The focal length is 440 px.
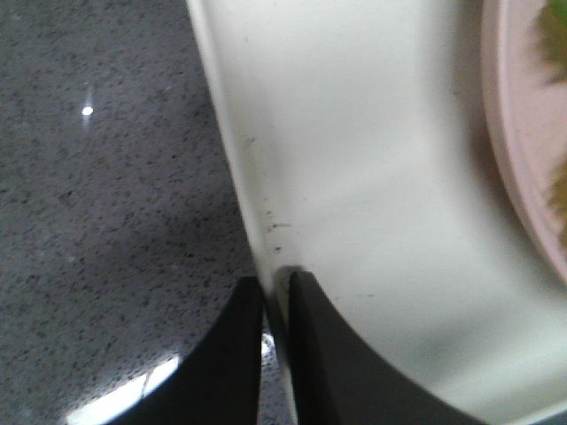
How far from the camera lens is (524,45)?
0.425ft

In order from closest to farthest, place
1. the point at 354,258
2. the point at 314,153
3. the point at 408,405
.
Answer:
the point at 408,405 < the point at 314,153 < the point at 354,258

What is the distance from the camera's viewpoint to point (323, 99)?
0.131 metres

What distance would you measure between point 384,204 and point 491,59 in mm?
52

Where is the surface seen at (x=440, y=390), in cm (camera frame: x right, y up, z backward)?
(5.9, -6.9, -15.6)

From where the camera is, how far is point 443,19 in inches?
5.15

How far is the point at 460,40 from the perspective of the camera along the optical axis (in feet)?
0.436

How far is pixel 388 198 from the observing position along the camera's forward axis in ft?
0.452

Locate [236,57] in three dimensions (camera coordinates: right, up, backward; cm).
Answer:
(-0.9, 3.1, -10.0)

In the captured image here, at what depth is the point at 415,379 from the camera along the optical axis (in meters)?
0.151

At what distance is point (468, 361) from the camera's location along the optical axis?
15.5 cm

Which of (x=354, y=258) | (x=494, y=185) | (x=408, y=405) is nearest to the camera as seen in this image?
(x=408, y=405)

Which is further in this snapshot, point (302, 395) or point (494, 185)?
point (494, 185)

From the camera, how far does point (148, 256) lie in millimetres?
225

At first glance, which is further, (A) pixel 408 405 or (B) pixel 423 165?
(B) pixel 423 165

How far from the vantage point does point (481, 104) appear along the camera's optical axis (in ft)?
0.453

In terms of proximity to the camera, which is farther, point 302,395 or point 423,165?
point 423,165

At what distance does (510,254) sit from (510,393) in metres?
0.055

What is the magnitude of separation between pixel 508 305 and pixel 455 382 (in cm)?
3.3

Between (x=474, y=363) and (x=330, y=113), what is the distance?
10.2cm

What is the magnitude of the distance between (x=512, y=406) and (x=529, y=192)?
0.084 meters

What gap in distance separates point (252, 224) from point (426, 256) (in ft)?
0.189

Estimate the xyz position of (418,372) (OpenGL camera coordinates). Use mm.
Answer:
(50, -61, -151)
